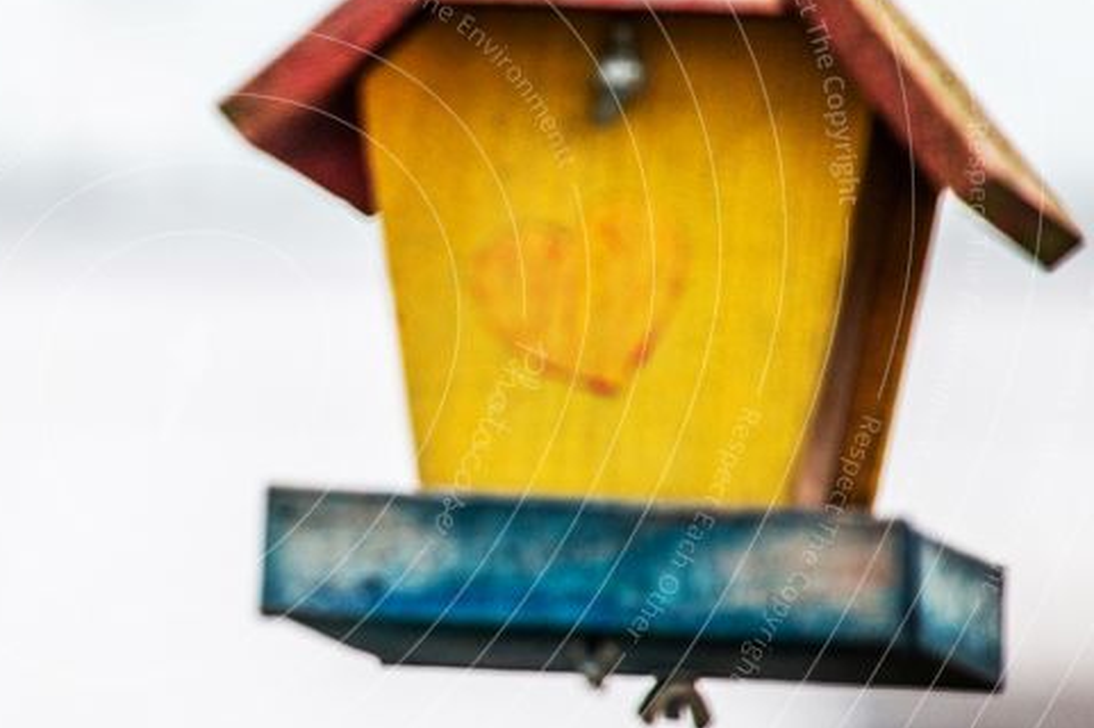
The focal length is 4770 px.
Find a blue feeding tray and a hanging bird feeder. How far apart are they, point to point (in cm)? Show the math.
Blue feeding tray: pixel (637, 590), depth ≈ 122.8 cm
Hanging bird feeder: pixel (640, 274), depth ≈ 131.3 cm
Difference in the image plane ≈ 8.5 cm
Depth difference = 131.3 - 122.8 = 8.5 cm
Total distance = sqrt(difference in the image plane^2 + depth difference^2) = sqrt(8.5^2 + 8.5^2) = 12.0 cm
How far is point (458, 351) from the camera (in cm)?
132.0
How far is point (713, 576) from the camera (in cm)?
123.0
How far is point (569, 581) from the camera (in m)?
1.23
